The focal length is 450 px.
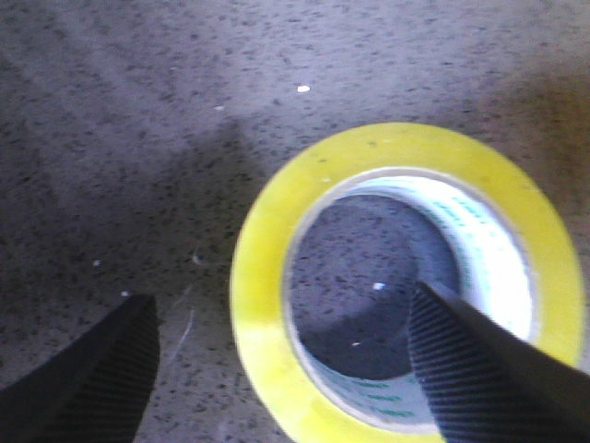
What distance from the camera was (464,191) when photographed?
0.150 meters

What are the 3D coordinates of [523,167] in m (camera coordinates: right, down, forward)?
(0.103, -0.015, 0.206)

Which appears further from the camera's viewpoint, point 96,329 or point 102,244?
point 102,244

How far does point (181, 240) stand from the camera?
18.7cm

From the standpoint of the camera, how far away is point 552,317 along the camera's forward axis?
0.482 ft

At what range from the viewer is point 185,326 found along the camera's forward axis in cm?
18.4

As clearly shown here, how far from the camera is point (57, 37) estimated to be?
0.192 metres

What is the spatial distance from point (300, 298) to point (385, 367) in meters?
0.044

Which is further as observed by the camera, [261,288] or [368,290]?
[368,290]

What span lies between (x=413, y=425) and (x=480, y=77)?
151 mm

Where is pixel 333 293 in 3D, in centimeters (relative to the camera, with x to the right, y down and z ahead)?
(1.6, 3.9, 18.9)

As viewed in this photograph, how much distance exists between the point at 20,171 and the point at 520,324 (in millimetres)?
196

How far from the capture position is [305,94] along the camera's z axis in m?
0.198

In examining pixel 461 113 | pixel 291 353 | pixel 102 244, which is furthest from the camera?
pixel 461 113

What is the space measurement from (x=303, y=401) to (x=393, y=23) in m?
0.163

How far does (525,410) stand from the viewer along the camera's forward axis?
0.226 ft

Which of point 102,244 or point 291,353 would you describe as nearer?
point 291,353

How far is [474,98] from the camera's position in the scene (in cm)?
20.6

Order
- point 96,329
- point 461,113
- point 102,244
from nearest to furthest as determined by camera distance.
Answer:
point 96,329 < point 102,244 < point 461,113

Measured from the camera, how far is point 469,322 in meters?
0.087

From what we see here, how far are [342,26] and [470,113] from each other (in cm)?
7.0

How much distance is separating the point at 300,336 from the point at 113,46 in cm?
14.4

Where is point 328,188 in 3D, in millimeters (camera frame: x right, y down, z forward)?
(11, -4, 144)
